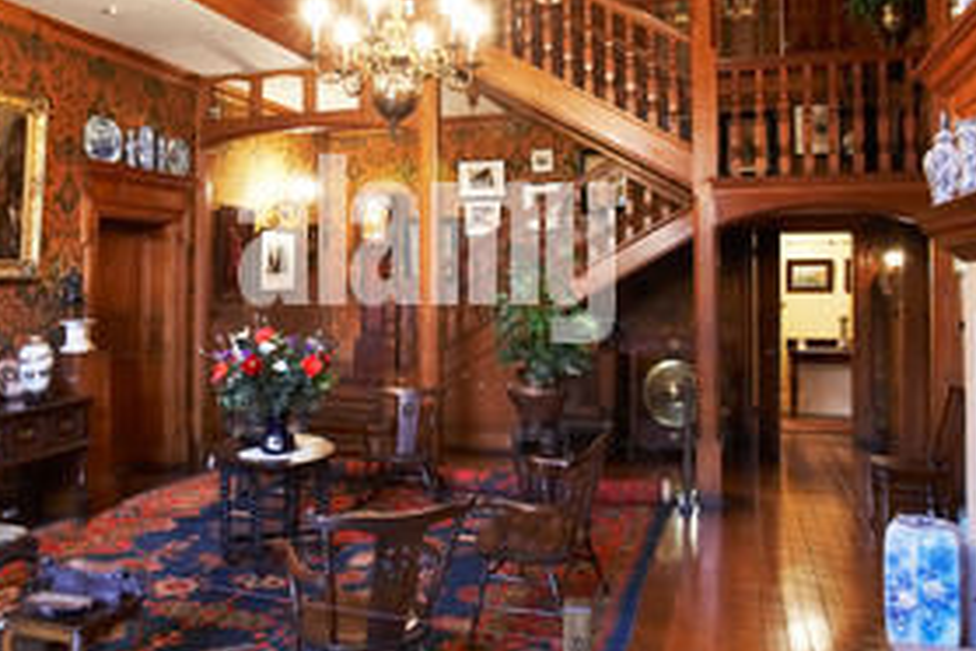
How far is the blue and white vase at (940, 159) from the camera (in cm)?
346.3
